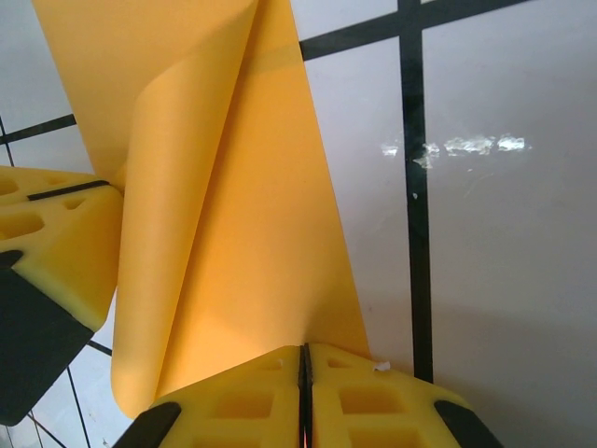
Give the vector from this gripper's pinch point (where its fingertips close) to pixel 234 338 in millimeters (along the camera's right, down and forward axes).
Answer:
(-21, -2, 16)

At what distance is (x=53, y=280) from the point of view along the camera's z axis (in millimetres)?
88

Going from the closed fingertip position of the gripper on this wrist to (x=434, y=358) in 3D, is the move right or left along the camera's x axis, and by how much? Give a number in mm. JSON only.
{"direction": "right", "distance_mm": 25}

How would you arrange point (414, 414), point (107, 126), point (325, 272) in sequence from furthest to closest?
1. point (107, 126)
2. point (325, 272)
3. point (414, 414)

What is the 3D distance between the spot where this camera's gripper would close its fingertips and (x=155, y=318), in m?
0.045

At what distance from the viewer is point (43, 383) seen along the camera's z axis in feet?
0.331

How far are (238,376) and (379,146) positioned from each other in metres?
0.052

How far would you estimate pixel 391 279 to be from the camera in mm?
75

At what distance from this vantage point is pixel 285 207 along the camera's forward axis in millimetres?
86

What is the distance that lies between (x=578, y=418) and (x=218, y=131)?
0.088m

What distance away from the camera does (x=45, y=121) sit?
14.8cm

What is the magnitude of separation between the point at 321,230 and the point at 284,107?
0.028m

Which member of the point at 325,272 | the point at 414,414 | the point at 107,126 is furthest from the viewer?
the point at 107,126

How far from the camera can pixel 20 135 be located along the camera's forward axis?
166mm

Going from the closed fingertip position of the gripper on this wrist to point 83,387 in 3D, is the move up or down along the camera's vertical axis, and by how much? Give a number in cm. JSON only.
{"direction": "down", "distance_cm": 5.2}

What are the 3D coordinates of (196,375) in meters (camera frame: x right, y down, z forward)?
(-0.035, 0.051, 0.128)

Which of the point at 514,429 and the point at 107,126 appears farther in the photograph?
the point at 107,126

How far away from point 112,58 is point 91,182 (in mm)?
38

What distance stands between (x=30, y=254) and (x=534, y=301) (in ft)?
0.341

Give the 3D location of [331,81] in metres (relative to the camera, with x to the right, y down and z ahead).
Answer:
(0.007, -0.029, 0.072)

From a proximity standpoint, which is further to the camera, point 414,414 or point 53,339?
point 53,339

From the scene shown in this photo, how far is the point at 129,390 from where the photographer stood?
119 millimetres

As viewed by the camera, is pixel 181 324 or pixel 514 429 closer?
pixel 514 429

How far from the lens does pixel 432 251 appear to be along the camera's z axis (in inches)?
2.69

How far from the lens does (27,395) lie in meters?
0.099

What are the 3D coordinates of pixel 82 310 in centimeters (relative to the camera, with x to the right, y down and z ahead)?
(-5.8, 2.2, 9.9)

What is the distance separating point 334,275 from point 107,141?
3.66 inches
